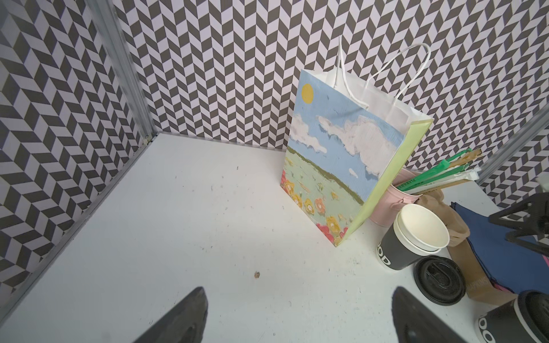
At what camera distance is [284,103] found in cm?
56.0

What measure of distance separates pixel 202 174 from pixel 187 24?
32.1cm

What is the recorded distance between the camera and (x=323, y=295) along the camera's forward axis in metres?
0.36

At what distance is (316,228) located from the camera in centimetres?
45.3

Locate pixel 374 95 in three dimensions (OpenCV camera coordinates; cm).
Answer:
(14.8, -16.1, 35.5)

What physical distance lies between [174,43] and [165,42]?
2.0 centimetres

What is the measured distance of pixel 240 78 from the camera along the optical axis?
1.670 feet

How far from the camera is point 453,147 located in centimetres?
68.4

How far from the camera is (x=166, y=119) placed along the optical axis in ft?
1.87

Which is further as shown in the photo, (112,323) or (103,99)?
(103,99)

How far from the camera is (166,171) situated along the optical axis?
0.48 m

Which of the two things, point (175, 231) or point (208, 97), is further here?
point (208, 97)

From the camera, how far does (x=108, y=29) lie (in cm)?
41.7

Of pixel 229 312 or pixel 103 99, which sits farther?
pixel 103 99

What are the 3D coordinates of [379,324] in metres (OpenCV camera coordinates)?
(0.149, 0.229, 0.343)

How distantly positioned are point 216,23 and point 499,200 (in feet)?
3.49

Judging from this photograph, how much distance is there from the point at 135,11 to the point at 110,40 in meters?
0.09

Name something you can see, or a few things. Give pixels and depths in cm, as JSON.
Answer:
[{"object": "gift bag", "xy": [342, 166], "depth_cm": 33.7}]
